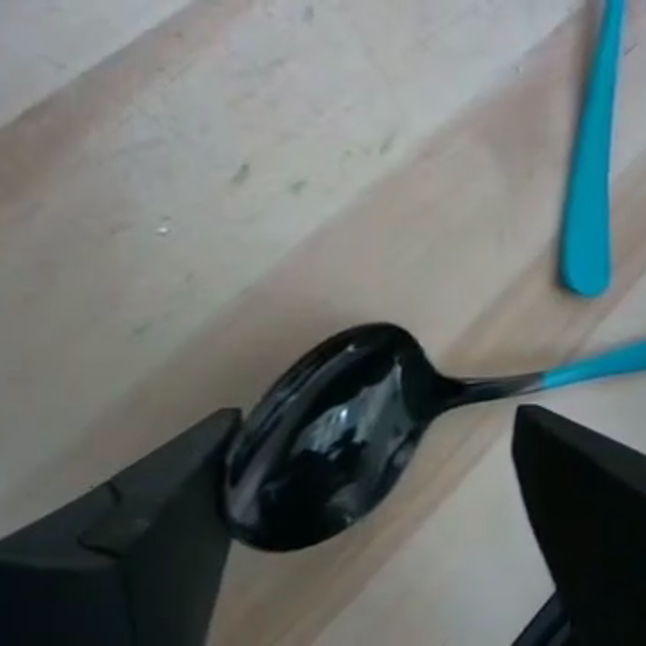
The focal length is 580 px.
In which direction and by how much should the end effector translate sideways to align with the teal-handled spoon seen at (341, 431) in cm? 0.8 cm to the left
